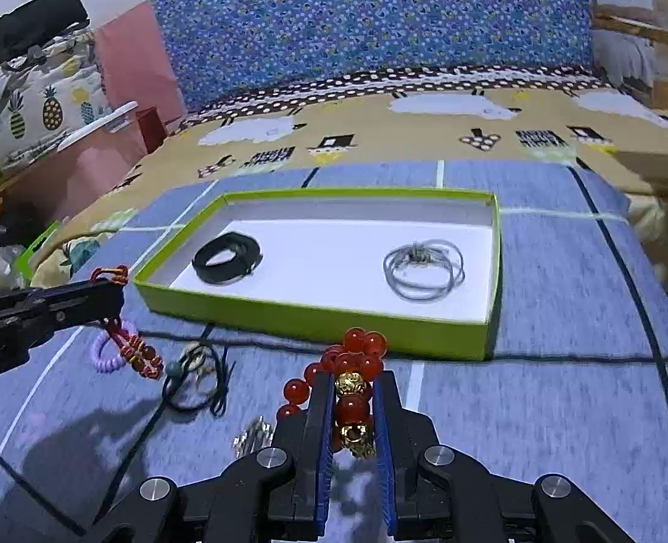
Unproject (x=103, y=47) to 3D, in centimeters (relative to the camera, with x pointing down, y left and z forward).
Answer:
(-102.6, 105.4, 127.3)

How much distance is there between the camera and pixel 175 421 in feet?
0.688

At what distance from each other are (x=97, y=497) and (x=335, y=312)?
0.190 m

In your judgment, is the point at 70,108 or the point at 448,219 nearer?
the point at 448,219

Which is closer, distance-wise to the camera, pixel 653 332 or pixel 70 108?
pixel 653 332

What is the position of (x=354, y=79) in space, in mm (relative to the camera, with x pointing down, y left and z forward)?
(-695, -70, 1249)

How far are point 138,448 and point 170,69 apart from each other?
1.631 metres

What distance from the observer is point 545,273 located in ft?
0.812

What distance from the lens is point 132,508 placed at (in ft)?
0.176

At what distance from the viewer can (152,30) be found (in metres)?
1.237

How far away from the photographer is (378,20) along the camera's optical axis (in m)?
1.148

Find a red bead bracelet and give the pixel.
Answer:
(353, 361)

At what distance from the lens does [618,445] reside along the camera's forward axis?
13.7cm

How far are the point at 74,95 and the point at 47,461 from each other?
112.3 centimetres

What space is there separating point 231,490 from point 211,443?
15.2 centimetres

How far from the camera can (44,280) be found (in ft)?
2.395

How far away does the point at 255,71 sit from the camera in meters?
1.341

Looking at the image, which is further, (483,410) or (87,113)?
(87,113)
